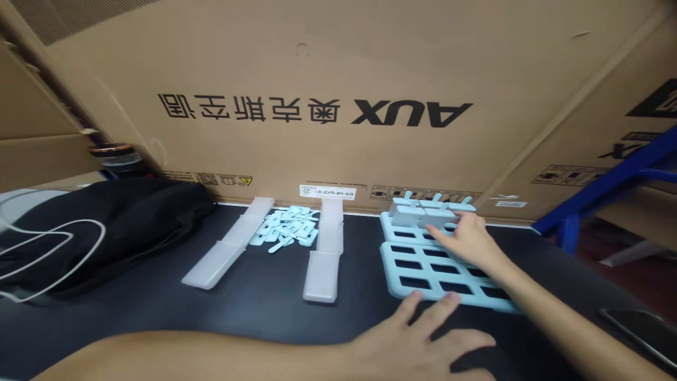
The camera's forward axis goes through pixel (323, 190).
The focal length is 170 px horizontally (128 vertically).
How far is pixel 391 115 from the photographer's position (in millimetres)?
305

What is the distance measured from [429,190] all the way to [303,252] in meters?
0.347

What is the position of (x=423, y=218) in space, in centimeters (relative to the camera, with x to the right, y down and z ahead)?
(23.8, 8.9, 40.1)

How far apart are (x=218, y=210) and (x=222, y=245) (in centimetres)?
19.2

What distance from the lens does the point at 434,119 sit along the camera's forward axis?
11.84 inches

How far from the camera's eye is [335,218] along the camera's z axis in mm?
383

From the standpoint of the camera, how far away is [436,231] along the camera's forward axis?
33.5cm

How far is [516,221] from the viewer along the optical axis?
0.477 m

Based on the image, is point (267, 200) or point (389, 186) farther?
point (267, 200)

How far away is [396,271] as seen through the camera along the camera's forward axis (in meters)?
0.291

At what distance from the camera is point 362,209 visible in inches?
19.35

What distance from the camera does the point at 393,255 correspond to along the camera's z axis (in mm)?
323

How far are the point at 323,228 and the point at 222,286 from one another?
213 mm

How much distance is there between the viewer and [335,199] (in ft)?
1.408

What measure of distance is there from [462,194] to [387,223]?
201mm

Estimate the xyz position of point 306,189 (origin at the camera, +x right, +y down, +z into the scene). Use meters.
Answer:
(-0.043, -0.004, 0.438)

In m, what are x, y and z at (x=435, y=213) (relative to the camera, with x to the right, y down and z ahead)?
(0.243, 0.066, 0.364)

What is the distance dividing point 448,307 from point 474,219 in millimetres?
219

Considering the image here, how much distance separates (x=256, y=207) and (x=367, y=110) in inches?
14.83
